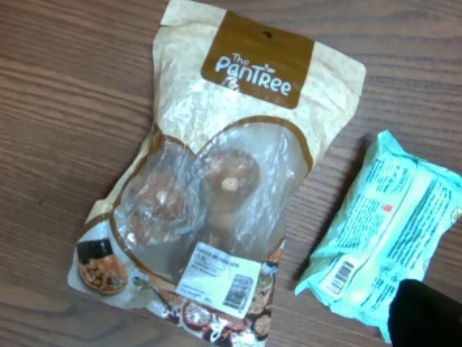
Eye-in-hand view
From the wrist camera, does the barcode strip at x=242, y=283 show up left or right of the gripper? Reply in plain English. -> With respect to the fingers, the barcode strip at x=242, y=283 is located on the right.
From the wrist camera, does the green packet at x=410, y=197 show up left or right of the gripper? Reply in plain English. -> With respect to the fingers, the green packet at x=410, y=197 is located on the right.
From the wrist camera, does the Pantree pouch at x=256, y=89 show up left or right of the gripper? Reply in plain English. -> With respect to the fingers, the Pantree pouch at x=256, y=89 is located on the right.
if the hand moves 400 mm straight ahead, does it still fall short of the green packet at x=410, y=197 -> no
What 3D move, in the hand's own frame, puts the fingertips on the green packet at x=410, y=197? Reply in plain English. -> In the end effector's own frame, reaching the green packet at x=410, y=197 takes a move of 15 cm to the right, 8 cm down and 17 cm forward.
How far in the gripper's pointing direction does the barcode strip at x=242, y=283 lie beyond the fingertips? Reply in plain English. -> Looking down the gripper's axis, the fingertips are behind the barcode strip at x=242, y=283 by 14 cm.
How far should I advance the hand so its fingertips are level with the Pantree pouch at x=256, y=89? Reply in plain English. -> The axial distance from the jaws to the Pantree pouch at x=256, y=89 is 20 cm.
